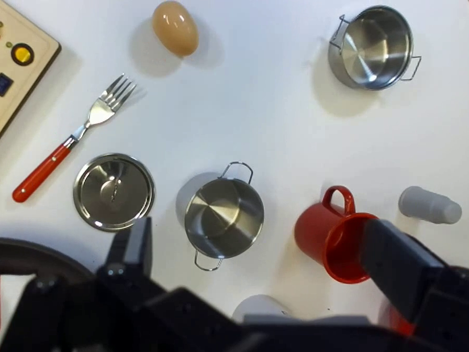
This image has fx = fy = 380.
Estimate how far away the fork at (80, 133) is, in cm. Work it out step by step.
Actual size ~ 19.3 cm
Endpoints: (19, 202), (129, 80)
Size in pixels = sqrt((129 - 19)**2 + (202 - 80)**2) = 164 px
Depth = focal length * actual size / size in pixels = 380 * 19.3 / 164 = 44.7 cm
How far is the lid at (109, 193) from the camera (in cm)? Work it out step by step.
Actual size ~ 9.8 cm
Endpoints: (80, 214), (146, 169)
Size in pixels = sqrt((146 - 80)**2 + (214 - 169)**2) = 80 px
Depth = focal length * actual size / size in pixels = 380 * 9.8 / 80 = 46.6 cm
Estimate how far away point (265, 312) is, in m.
0.504
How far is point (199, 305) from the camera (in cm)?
9.2
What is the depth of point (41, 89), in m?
0.442
